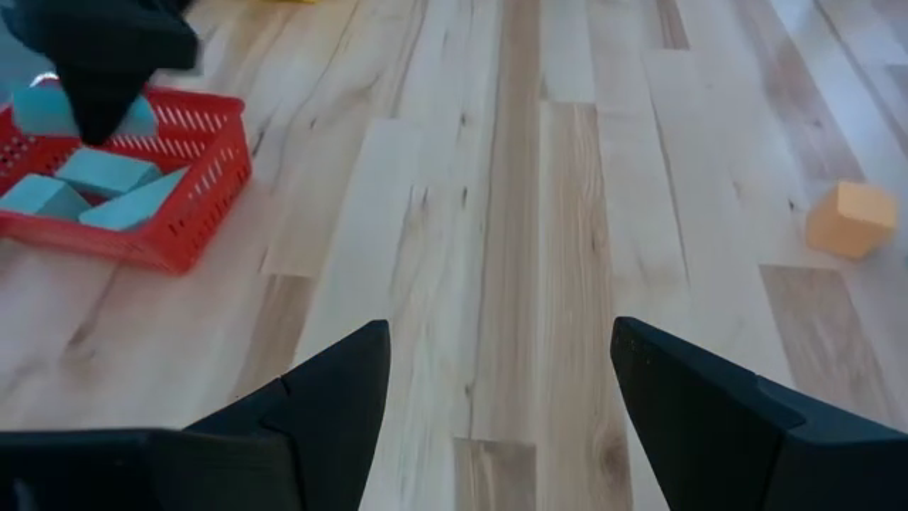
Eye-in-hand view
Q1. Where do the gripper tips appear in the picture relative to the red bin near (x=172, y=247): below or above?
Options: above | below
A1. below

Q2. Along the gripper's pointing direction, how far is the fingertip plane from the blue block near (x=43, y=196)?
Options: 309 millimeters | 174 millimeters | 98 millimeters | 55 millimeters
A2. 174 millimeters

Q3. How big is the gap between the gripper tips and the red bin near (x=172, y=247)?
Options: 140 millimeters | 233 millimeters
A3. 233 millimeters

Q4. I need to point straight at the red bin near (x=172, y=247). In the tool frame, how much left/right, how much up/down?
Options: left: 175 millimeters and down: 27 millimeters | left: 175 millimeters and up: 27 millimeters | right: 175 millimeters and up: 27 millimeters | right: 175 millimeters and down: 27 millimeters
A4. left: 175 millimeters and down: 27 millimeters

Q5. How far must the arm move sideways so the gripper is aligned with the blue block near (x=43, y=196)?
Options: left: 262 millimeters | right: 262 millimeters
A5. left: 262 millimeters

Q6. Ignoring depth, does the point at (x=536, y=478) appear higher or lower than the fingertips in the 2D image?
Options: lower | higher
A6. lower

